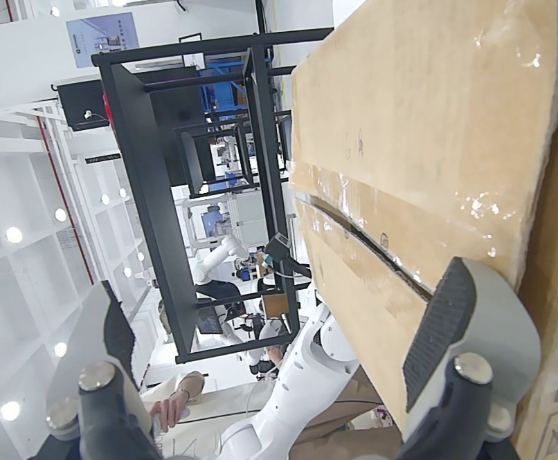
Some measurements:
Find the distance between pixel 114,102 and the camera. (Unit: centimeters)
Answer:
Somewhere near 73.4 cm.
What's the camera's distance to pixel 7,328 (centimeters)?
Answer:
Roughly 379.9 cm.
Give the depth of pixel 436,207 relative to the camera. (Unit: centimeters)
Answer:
Looks like 11.9 cm.
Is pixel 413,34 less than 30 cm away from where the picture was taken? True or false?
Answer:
True
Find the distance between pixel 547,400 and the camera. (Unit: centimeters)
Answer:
Approximately 9.6 cm.
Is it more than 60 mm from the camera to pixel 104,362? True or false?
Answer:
True
